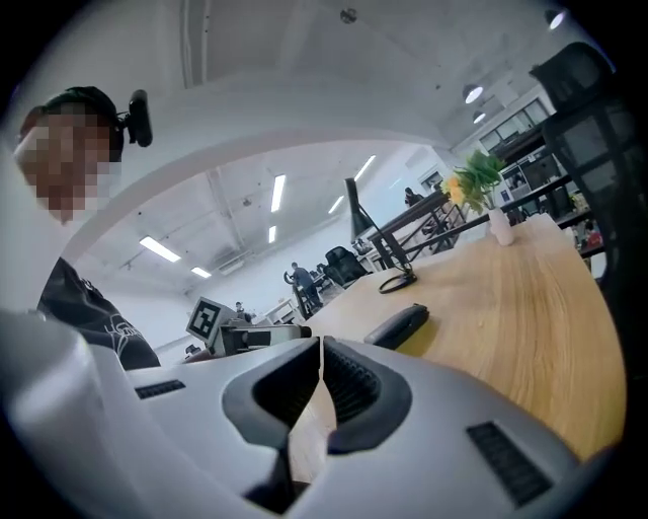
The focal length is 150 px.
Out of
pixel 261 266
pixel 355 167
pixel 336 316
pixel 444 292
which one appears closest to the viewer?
pixel 444 292

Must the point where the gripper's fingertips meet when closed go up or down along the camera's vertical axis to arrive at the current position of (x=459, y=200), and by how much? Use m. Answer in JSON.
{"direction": "up", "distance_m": 0.234}

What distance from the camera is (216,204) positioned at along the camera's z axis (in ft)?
8.986

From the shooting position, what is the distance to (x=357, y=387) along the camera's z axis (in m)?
0.068

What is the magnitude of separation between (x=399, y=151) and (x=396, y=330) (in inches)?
229.23

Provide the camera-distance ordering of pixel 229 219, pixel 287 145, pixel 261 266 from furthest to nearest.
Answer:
pixel 261 266
pixel 229 219
pixel 287 145

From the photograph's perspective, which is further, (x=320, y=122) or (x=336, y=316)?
(x=320, y=122)

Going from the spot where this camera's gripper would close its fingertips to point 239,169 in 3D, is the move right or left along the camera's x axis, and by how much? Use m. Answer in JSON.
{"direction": "left", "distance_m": 1.612}

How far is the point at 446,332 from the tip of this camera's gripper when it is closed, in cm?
32.2

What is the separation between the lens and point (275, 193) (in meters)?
2.935

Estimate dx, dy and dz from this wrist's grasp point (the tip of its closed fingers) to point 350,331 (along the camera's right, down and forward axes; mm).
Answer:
(107, 216, 437)

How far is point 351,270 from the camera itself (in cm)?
189.4

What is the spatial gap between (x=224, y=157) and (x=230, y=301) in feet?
16.186

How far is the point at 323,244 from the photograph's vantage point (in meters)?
5.591

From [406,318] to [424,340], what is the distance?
65 millimetres

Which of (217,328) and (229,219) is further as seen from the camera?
(229,219)

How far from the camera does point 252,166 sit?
2.589 m

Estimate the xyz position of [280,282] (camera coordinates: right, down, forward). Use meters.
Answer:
(-1.481, 0.734, 5.083)

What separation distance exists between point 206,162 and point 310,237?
15.584 ft

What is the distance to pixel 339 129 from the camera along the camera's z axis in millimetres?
1377

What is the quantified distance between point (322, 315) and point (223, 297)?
512.1cm

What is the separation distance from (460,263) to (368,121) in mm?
2253

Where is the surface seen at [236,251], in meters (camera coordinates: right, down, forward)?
(-3.081, -0.315, 4.925)

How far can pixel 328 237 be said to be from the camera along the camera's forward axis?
5.685 metres

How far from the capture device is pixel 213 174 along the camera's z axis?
6.928ft

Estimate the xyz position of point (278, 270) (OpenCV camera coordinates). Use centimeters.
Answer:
(-157.2, 32.2, 516.5)

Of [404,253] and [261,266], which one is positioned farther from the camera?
[261,266]
